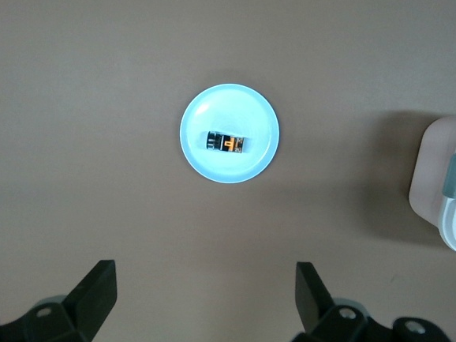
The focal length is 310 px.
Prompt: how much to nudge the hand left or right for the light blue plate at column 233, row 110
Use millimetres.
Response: My estimate is 26 mm right.

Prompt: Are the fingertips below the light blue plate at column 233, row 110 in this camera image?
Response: Yes.

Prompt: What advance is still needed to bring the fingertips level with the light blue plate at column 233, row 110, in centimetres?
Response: Still 42.9 cm.

